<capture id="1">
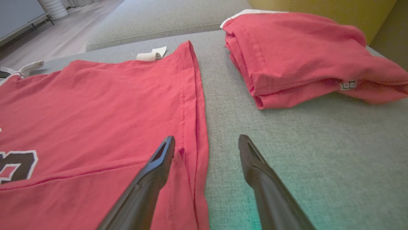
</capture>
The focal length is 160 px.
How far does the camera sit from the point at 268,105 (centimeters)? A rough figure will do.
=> 13
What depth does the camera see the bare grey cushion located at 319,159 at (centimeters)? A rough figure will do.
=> 11
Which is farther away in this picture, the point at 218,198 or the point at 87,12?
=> point at 87,12
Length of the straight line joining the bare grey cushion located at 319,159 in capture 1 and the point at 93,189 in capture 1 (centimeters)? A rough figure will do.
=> 16
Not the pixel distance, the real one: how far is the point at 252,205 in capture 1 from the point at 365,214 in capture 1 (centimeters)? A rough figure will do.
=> 7
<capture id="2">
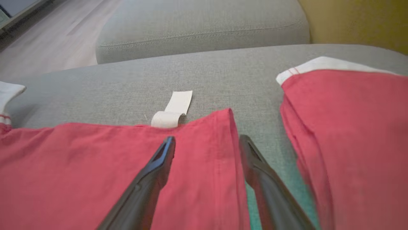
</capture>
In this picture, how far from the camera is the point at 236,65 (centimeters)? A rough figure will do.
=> 21
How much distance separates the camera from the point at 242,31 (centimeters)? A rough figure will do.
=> 32
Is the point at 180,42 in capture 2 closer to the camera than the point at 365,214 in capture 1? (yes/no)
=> No
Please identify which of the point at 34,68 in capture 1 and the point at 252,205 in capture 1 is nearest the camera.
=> point at 252,205 in capture 1
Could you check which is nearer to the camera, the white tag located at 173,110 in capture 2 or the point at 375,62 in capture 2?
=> white tag located at 173,110 in capture 2
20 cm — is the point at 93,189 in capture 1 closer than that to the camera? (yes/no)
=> Yes
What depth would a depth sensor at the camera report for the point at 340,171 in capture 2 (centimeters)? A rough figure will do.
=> 8
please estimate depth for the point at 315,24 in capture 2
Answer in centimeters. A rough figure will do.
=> 34
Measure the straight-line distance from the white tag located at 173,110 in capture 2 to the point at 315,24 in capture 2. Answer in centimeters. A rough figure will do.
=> 40
